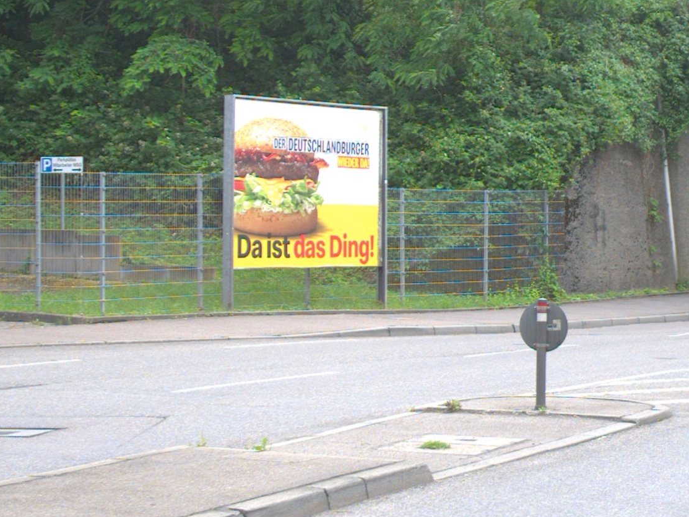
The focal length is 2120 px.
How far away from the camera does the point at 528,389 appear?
20641 millimetres

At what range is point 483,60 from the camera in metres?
40.1

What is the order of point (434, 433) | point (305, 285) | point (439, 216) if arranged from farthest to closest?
point (439, 216) > point (305, 285) > point (434, 433)

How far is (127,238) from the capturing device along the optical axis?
3774 centimetres

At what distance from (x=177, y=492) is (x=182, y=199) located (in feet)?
94.0

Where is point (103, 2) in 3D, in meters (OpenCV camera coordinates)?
(-4.84, -5.11, 42.97)

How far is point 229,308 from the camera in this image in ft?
105

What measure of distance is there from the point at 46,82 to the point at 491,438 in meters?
26.9

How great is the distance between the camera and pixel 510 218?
39058mm

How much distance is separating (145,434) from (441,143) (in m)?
25.1

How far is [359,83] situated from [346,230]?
28.6 feet

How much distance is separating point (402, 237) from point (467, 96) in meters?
6.04

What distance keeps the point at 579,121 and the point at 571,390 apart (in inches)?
788

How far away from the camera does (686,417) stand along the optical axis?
57.3 ft

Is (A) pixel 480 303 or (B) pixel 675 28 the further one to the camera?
(B) pixel 675 28

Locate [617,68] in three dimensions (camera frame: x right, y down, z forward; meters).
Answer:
(5.33, -3.69, 41.31)

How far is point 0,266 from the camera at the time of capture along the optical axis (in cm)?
3920

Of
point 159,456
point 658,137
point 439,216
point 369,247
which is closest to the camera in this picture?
point 159,456

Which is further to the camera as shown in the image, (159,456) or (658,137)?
(658,137)

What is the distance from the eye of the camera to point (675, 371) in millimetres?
22916

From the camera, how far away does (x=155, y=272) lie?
37505 millimetres

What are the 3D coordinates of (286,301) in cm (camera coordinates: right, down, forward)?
(-94, 70, 3447)
